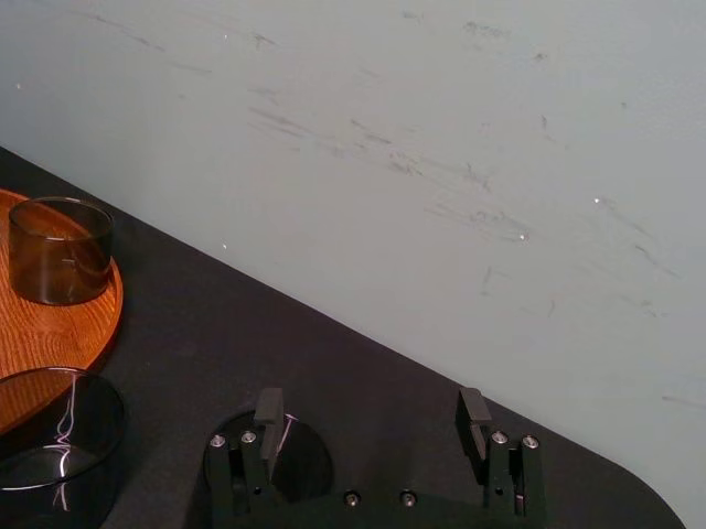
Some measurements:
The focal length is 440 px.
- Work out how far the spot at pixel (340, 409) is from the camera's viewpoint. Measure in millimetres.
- 335 mm
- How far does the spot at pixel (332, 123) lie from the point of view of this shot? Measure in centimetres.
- 38.8 cm
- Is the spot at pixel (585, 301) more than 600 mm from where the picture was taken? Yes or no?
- no
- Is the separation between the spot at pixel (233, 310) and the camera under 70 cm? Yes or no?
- yes
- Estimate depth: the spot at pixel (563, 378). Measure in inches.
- 15.7 in
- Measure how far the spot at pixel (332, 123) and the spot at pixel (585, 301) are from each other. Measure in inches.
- 10.6 in
